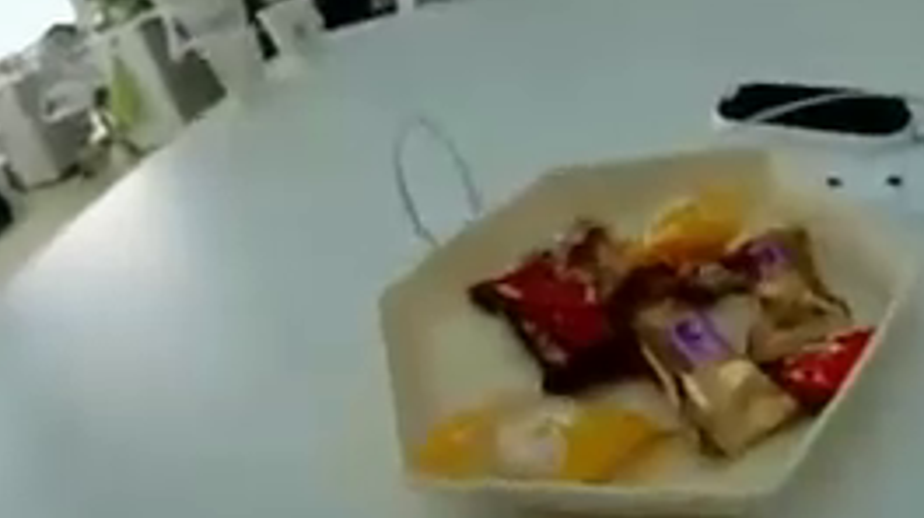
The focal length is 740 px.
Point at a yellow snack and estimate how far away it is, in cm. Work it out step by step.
Pixel: (530, 439)
Edge pixels: (429, 435), (653, 445)
Apparent size = √((653 - 429)² + (445 - 435)²) = 224 px
Physical size ≈ 7.5 cm
Depth = focal length × physical size / apparent size = 740 × 7.5 / 224 = 24.8 cm
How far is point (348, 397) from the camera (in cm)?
32.8
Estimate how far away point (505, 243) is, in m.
0.35
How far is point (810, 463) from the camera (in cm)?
20.5
